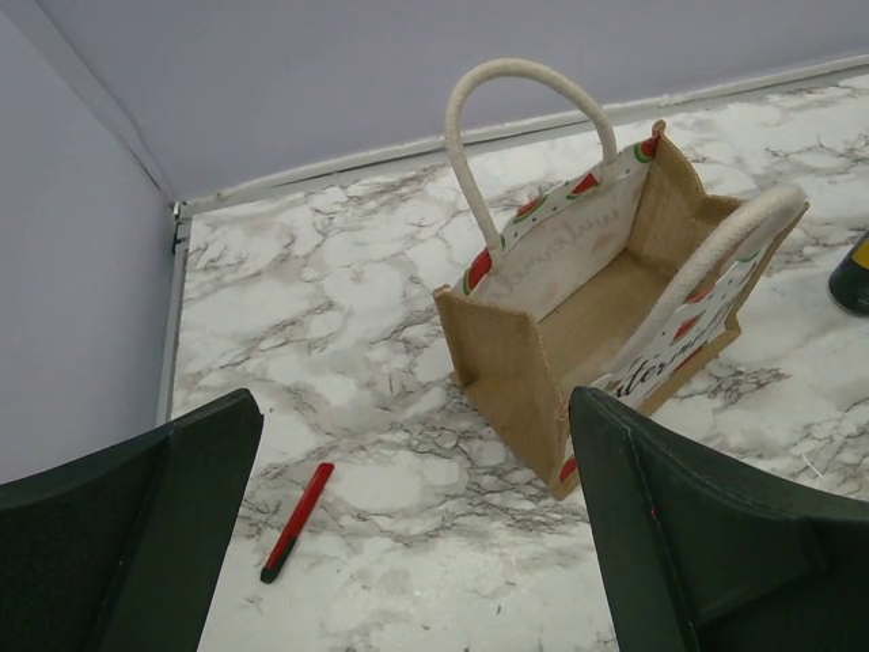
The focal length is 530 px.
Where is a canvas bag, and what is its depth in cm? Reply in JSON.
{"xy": [614, 284], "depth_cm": 49.9}
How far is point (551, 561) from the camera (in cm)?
39.9
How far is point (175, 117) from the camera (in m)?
0.57
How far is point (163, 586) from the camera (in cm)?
9.7
